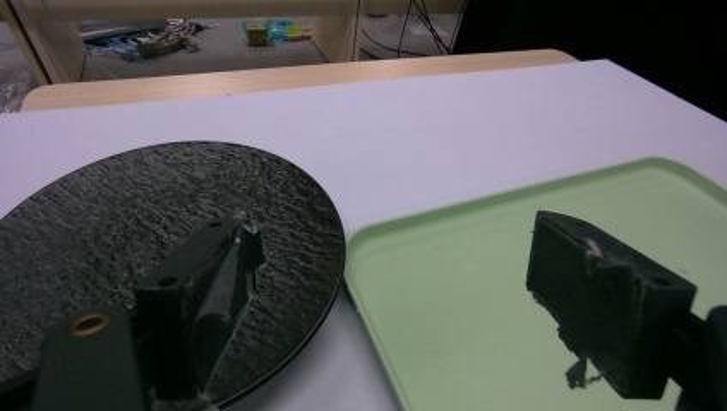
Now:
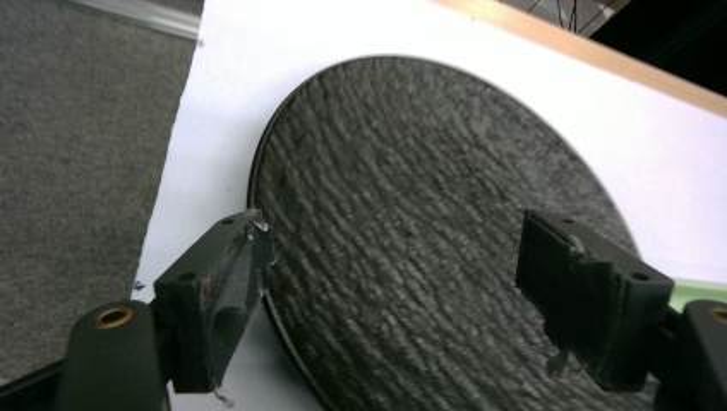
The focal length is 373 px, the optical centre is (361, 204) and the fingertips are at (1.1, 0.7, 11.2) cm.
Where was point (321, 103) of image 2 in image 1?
[37, 214]
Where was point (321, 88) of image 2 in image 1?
[37, 202]
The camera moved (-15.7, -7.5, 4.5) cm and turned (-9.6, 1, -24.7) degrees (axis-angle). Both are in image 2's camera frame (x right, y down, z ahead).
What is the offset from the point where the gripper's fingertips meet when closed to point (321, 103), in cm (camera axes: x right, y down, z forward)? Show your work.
Match in image 1: (37, 214)
Lens distortion: small
With the camera's turn undone = (37, 214) rotated by (9.6, -1, 24.7) degrees = (52, 6)
Parallax in x = 52 - 321 = -269 px
Pixels from centre = 52 - 361 = -309 px
Depth = (focal length × move right - pixels from centre × move ahead) / parallax = (373 × (-15.7) - (-309) × 4.5) / (-269) = (-5856.1 - (-1390.5)) / (-269) = -4465.6 / (-269) = 16.6 cm
Right of the camera = (x - centre x) × depth / focal length = (321 - 361) × 16.6 / 373 = -1.8 cm
Down from the camera = (y - centre y) × depth / focal length = (103 - 204) × 16.6 / 373 = -4.5 cm
Offset = (right, down, depth) - fingertips = (-1.8, -4.5, 16.6) - (1.1, 0.7, 11.2) = (-2.9, -5.2, 5.4) cm
Between the fingers? no
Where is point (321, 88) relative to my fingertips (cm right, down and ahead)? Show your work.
Match in image 1: (37, 202)
Lens distortion: small
With the camera's turn undone = (37, 202) rotated by (9.6, -1, 24.7) degrees = (56, -6)
Parallax in x = 56 - 321 = -265 px
Pixels from centre = 56 - 361 = -305 px
Depth = (focal length × move right - pixels from centre × move ahead) / parallax = (373 × (-15.7) - (-305) × 4.5) / (-265) = (-5856.1 - (-1372.5)) / (-265) = -4483.6 / (-265) = 16.9 cm
Right of the camera = (x - centre x) × depth / focal length = (321 - 361) × 16.9 / 373 = -1.8 cm
Down from the camera = (y - centre y) × depth / focal length = (88 - 204) × 16.9 / 373 = -5.3 cm
Offset = (right, down, depth) - fingertips = (-1.8, -5.3, 16.9) - (1.1, 0.7, 11.2) = (-2.9, -6.0, 5.7) cm
Between the fingers? no
